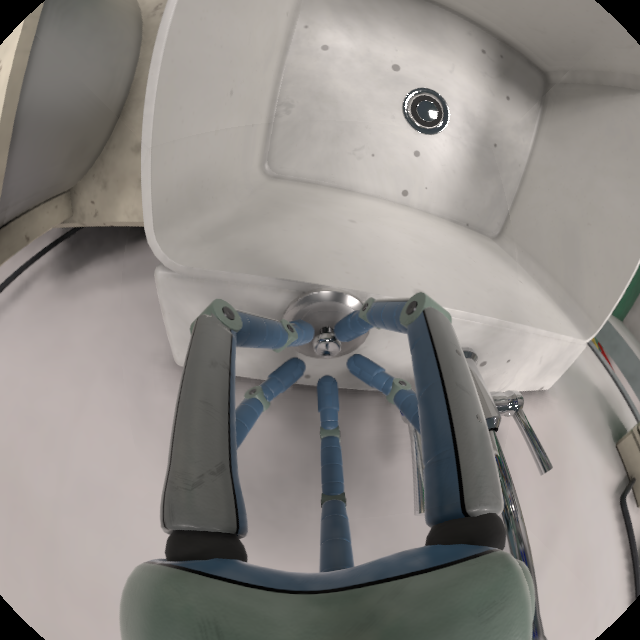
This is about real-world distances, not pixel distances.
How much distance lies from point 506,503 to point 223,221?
1.107ft

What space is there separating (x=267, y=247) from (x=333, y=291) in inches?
2.76

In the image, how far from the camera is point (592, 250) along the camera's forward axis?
0.224 meters

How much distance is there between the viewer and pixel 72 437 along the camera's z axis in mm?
134

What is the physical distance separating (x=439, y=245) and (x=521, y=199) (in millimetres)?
312

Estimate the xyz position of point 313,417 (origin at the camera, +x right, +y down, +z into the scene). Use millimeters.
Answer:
(-6, 90, 223)

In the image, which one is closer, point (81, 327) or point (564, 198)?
point (81, 327)

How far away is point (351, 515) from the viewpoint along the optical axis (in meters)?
0.157

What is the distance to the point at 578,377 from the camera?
0.363 metres

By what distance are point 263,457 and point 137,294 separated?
285mm

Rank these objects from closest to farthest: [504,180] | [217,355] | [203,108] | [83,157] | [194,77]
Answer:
[217,355], [194,77], [203,108], [83,157], [504,180]

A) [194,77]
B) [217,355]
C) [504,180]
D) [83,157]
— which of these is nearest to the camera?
[217,355]

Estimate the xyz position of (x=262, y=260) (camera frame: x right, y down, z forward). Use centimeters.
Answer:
(-4.2, -4.4, 18.0)

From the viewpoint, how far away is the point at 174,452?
0.039 metres

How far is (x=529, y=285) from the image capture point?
0.992 feet

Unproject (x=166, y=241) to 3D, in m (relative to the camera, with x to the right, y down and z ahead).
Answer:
(-0.110, -0.056, 0.154)

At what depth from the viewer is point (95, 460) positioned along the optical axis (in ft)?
0.428

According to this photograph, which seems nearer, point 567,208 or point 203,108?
point 203,108

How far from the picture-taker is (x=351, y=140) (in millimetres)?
348

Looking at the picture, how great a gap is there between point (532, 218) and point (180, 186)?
1.859 ft

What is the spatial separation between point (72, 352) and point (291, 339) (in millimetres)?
288

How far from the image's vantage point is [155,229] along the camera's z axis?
0.460 ft
